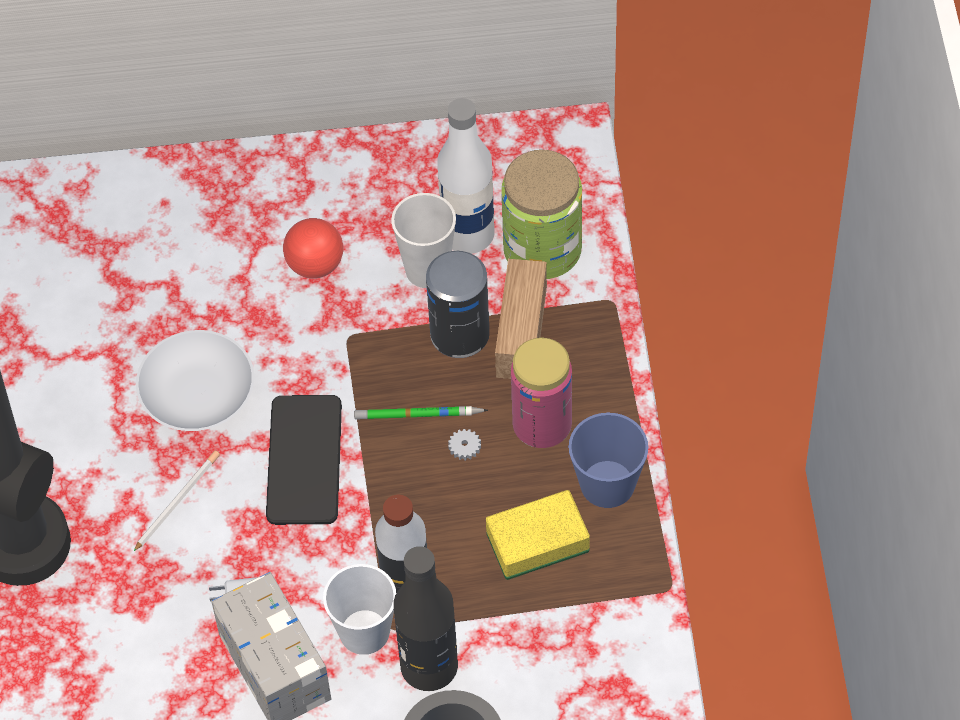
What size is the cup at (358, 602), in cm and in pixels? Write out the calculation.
Actual span: about 9.3 cm
Edges: (353, 652), (362, 564)
Span in pixels = sqrt((362 - 353)^2 + (652 - 564)^2) = 88 px
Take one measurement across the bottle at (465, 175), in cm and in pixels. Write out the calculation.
Actual span: about 5.8 cm
Edges: (438, 177), (491, 174)
Span in pixels = sqrt((491 - 438)^2 + (177 - 174)^2) = 53 px
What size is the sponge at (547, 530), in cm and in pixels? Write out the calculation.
Actual span: about 10.0 cm
Edges: (493, 549), (582, 519)
Span in pixels = sqrt((582 - 493)^2 + (549 - 519)^2) = 94 px
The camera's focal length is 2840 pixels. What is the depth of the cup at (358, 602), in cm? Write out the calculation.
Distance from the camera = focal length * actual span / span in pixels = 2840 * 9.3 / 88 = 300.1 cm
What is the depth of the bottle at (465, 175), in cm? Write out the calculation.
Distance from the camera = focal length * actual span / span in pixels = 2840 * 5.8 / 53 = 310.8 cm
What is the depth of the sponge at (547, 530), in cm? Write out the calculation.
Distance from the camera = focal length * actual span / span in pixels = 2840 * 10.0 / 94 = 302.1 cm
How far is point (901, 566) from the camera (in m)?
3.412
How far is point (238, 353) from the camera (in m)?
3.130
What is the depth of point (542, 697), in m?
2.922
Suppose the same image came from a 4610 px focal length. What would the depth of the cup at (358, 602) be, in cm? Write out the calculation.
Distance from the camera = focal length * actual span / span in pixels = 4610 * 9.3 / 88 = 487.2 cm
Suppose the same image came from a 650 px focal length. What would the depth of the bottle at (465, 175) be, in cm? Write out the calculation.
Distance from the camera = focal length * actual span / span in pixels = 650 * 5.8 / 53 = 71.1 cm
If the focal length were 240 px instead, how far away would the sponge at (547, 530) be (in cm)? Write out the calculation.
Distance from the camera = focal length * actual span / span in pixels = 240 * 10.0 / 94 = 25.5 cm
